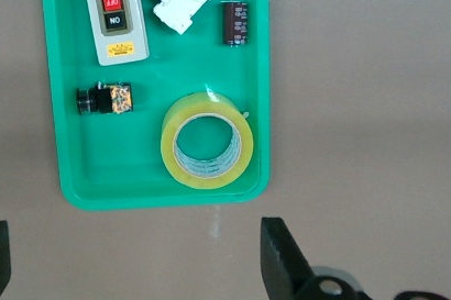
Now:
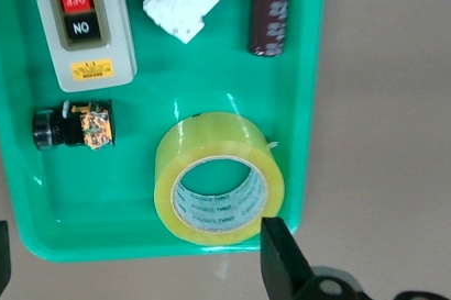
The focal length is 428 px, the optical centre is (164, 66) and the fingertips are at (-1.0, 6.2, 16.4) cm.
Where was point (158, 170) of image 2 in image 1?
[163, 127]
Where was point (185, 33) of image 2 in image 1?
[180, 26]
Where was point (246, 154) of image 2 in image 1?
[225, 113]
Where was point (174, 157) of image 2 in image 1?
[174, 115]
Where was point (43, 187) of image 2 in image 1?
[79, 150]
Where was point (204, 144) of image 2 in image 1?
[194, 104]
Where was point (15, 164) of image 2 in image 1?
[63, 124]
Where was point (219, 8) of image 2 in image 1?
[202, 14]
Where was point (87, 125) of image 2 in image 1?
[114, 95]
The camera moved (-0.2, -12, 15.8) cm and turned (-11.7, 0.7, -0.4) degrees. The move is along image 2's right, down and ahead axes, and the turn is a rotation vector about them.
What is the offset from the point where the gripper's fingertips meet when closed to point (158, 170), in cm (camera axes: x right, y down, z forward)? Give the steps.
Same point in image 1: (163, 127)
Lens distortion: small
Without the rotation = (163, 127) rotated by (11.7, -0.7, 0.4) degrees = (158, 39)
Disparity in y = 39 − 170 = -131 px
Pixels from centre = 39 − 66 = -27 px
Depth = (focal length × move down − pixels from centre × move ahead) / disparity = (428 × (-12) − (-27) × 15.8) / (-131) = (-5136 − (-426.6)) / (-131) = -4709.4 / (-131) = 35.9 cm
Right of the camera = (x − centre x) × depth / focal length = (158 − 164) × 35.9 / 428 = -0.5 cm
Down from the camera = (y − centre y) × depth / focal length = (170 − 66) × 35.9 / 428 = 8.7 cm
Offset = (right, down, depth) − fingertips = (-0.5, 8.7, 35.9) − (-1.0, 6.2, 16.4) = (0.5, 2.5, 19.5) cm
Between the fingers? no
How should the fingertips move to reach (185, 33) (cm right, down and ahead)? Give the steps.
Same point in image 1: (180, 26)
Lens distortion: small
Without the rotation = (180, 26) rotated by (11.7, -0.7, 0.4) degrees = (176, -65)
Disparity in y = -65 − 33 = -98 px
Pixels from centre = -65 − 66 = -131 px
Depth = (focal length × move down − pixels from centre × move ahead) / disparity = (428 × (-12) − (-131) × 15.8) / (-98) = (-5136 − (-2069.8)) / (-98) = -3066.2 / (-98) = 31.3 cm
Right of the camera = (x − centre x) × depth / focal length = (185 − 164) × 31.3 / 428 = 1.5 cm
Down from the camera = (y − centre y) × depth / focal length = (33 − 66) × 31.3 / 428 = -2.4 cm
Offset = (right, down, depth) − fingertips = (1.5, -2.4, 31.3) − (-1.0, 6.2, 16.4) = (2.5, -8.6, 14.9) cm
Between the fingers? no
